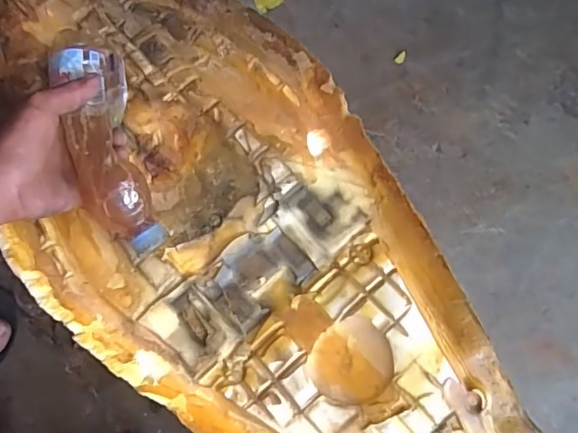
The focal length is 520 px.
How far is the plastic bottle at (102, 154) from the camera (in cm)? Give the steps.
Opposite edges: (85, 45), (138, 256)
Actual span ≈ 19.6 cm
Span in pixels = √((138 - 85)² + (256 - 45)²) = 218 px
Depth = focal length · actual span / span in pixels = 520 · 19.6 / 218 = 46.8 cm
